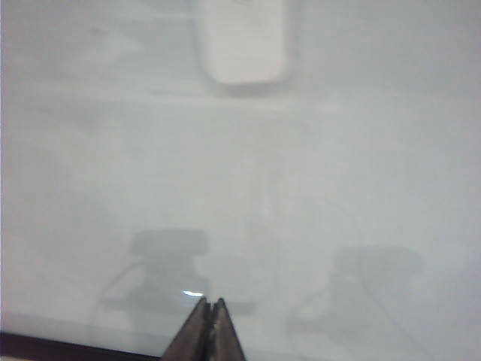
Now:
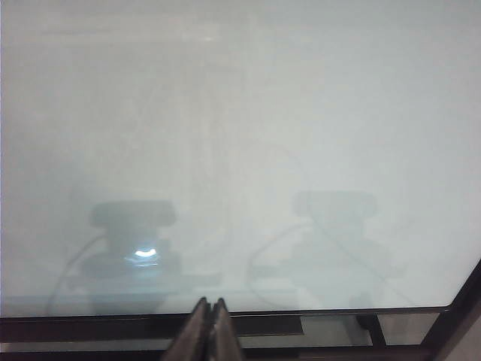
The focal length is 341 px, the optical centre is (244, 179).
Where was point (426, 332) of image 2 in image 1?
out of view
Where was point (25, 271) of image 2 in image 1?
[118, 307]
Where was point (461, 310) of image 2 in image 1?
out of view
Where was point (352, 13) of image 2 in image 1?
[461, 134]
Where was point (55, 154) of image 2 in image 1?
[174, 215]
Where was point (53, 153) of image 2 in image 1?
[172, 214]
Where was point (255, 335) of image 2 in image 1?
out of view
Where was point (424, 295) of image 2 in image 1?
out of view
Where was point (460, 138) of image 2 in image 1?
out of view
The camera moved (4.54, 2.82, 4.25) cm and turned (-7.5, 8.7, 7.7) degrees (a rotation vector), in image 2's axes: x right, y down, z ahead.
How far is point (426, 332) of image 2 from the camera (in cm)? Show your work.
In image 1: out of view, so can't triangulate
Depth by eye ≈ 63.8 cm
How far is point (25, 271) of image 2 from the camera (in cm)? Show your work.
In image 1: (118, 307)
Lens distortion: small
With the camera's turn undone = (118, 307) rotated by (7.5, -8.7, -7.7) degrees = (79, 284)
Shift in x = 79 - 25 = 54 px
Pixels from centre = 79 - 244 = -165 px
Depth = (focal length · move right - pixels from centre · move ahead) / shift = (341 · 4.54 - (-165) · 4.25) / 54 = (1548.14 - (-701.25)) / 54 = 2249.39 / 54 = 41.7 cm
